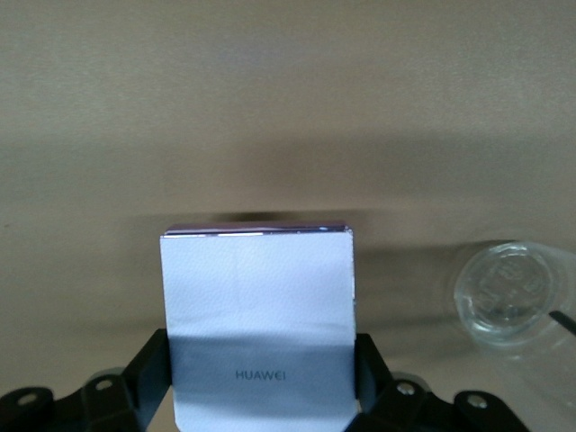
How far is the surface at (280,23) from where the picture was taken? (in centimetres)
15.9 cm

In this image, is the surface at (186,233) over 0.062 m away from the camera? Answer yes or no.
yes

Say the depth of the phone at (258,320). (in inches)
5.2 in

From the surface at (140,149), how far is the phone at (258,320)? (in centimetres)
10.4 cm

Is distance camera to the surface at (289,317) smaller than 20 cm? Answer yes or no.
yes

